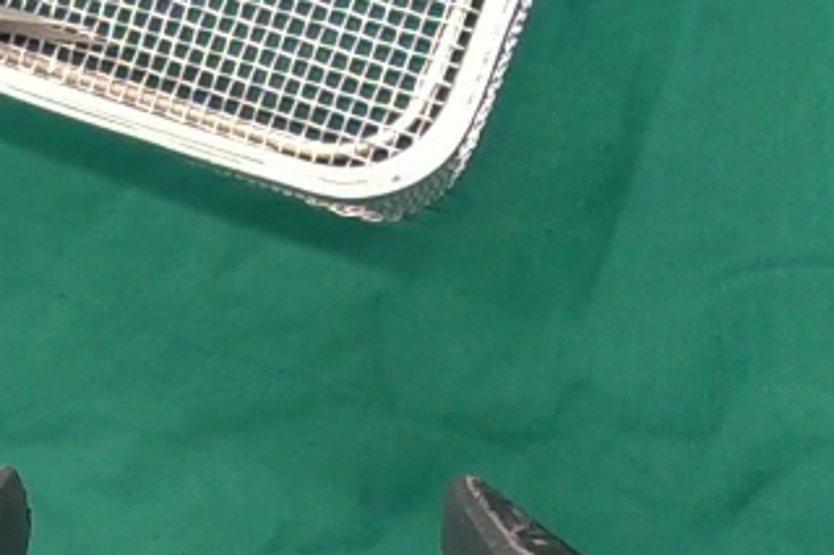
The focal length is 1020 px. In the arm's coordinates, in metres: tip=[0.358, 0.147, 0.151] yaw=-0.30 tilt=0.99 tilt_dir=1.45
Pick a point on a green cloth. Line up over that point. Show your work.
Green cloth: pixel (751, 295)
Where the gripper would land: (375, 487)
Gap right in the image ≈ 0.095 m
Gap up in the image ≈ 0.049 m
Image right, in the arm's axes = (cos(yaw), sin(yaw)) = (cos(-0.30), sin(-0.30)) = (0.955, -0.296)
Image up, in the arm's axes = (-sin(yaw), cos(yaw)) = (0.296, 0.955)
Move = gap right × image right + gap up × image up = 0.095 × (0.955, -0.296) + 0.049 × (0.296, 0.955) = (0.105, 0.019) m
New position = tip + move = (0.358, 0.147) + (0.105, 0.019) = (0.463, 0.166) m
Length of the move = √(0.105² + 0.019²) = 0.107 m
Lined up before the move (within 0.02 m)? 0.107 ≥ 0.02, so no
